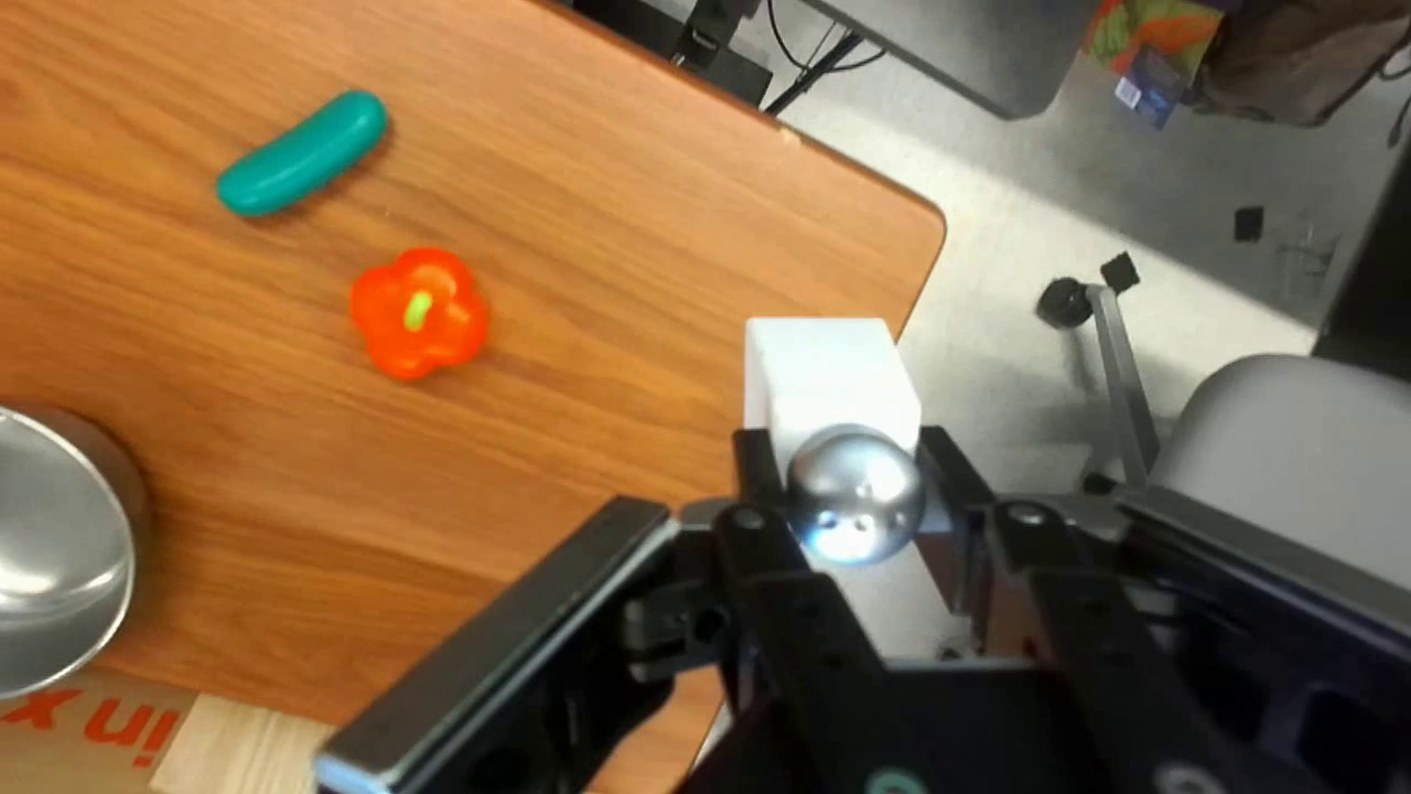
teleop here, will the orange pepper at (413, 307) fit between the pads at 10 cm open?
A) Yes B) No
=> A)
